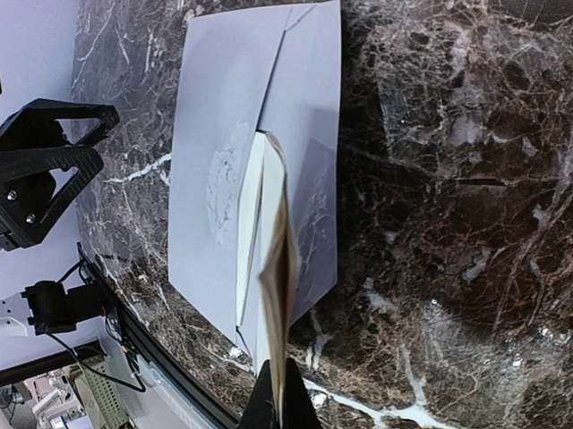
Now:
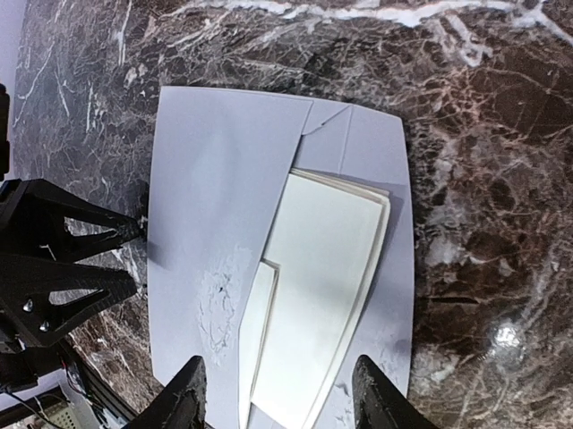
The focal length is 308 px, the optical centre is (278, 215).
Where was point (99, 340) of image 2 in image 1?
[140, 277]
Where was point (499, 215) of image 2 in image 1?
[516, 95]
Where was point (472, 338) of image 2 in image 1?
[502, 226]
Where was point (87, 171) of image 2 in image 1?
[144, 107]
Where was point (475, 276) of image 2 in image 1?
[500, 156]
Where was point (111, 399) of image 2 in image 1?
[147, 343]
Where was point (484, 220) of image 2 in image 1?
[502, 99]
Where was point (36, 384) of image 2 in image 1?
[74, 328]
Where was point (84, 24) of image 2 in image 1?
out of view
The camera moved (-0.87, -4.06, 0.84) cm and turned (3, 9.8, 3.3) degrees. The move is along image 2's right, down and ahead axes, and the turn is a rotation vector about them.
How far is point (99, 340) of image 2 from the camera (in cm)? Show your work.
Same point in image 1: (140, 277)
Lens distortion: too large to triangulate
Depth ≈ 28.1 cm
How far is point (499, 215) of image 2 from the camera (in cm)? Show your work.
Same point in image 1: (516, 95)
Lens distortion: too large to triangulate
Depth ≈ 8.3 cm
